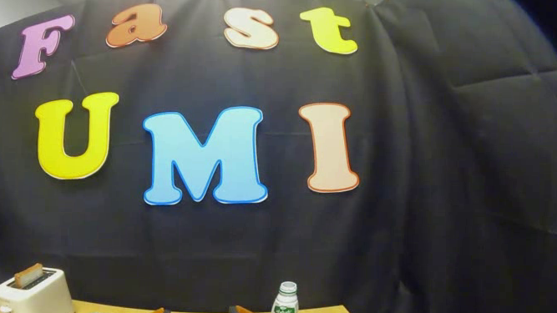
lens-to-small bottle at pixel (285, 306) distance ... 0.471 metres
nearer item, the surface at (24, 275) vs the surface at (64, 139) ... the surface at (24, 275)
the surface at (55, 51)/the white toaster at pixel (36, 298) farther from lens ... the surface at (55, 51)
